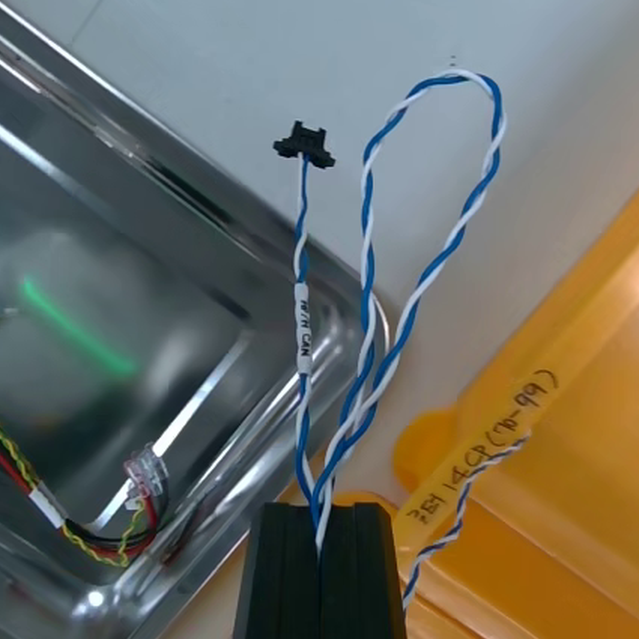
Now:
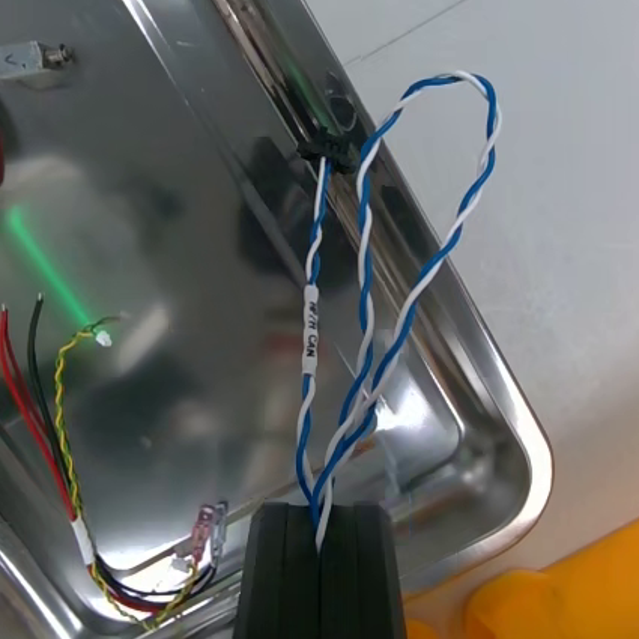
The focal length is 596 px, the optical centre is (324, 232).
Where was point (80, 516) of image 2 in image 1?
[36, 488]
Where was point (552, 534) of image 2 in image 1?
[446, 369]
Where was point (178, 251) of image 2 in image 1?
[14, 235]
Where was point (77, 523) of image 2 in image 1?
[35, 494]
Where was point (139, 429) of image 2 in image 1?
[49, 397]
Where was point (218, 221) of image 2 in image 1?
[34, 197]
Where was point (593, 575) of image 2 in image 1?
[483, 390]
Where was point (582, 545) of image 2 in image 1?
[479, 369]
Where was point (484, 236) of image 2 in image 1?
[258, 121]
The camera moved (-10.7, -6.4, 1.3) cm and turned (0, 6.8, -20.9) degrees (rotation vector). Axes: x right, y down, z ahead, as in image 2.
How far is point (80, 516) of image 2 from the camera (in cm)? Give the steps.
Same point in image 1: (36, 488)
Lens distortion: small
Without the rotation = (36, 488) rotated by (0, -6.8, 20.9) degrees = (-136, 366)
Shift in x = -136 - 80 = -216 px
Pixels from centre = -136 - 324 = -460 px
Depth = (focal length * move right - pixels from centre * move ahead) / shift = (596 * (-10.7) - (-460) * 1.3) / (-216) = (-6377.2 - (-598)) / (-216) = -5779.2 / (-216) = 26.8 cm
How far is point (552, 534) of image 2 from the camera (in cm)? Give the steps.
Same point in image 1: (446, 369)
Lens distortion: small
Without the rotation = (446, 369) rotated by (0, -6.8, 20.9) degrees = (319, 389)
Shift in x = 319 - 552 = -233 px
Pixels from centre = 319 - 324 = -5 px
Depth = (focal length * move right - pixels from centre * move ahead) / shift = (596 * (-10.7) - (-5) * 1.3) / (-233) = (-6377.2 - (-6.5)) / (-233) = -6370.7 / (-233) = 27.3 cm
